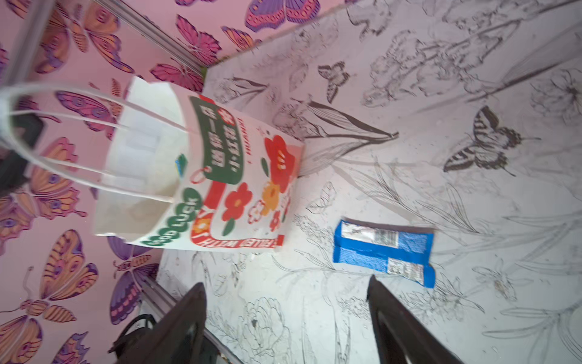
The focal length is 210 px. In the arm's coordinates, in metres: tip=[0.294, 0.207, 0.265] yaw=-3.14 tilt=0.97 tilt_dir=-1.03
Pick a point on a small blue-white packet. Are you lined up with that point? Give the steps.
Small blue-white packet: pixel (391, 249)
Going straight down, the gripper lands at: (389, 264)
Error right in the image ≈ 0.005 m
Error up in the image ≈ 0.018 m
Image right, in the arm's axes = (cos(yaw), sin(yaw)) = (cos(-3.14), sin(-3.14)) = (-1.000, -0.002)
Image up, in the arm's axes = (-sin(yaw), cos(yaw)) = (0.002, -1.000)
Move = error right · image right + error up · image up = 0.005 · (-1.000, -0.002) + 0.018 · (0.002, -1.000) = (-0.005, -0.018) m
Goal = tip + move = (0.294, 0.207) + (-0.005, -0.018) = (0.289, 0.189) m
Distance to move = √((-0.005)² + (-0.018)²) = 0.019 m
Lined up (within 0.02 m)? 0.019 < 0.02, so yes
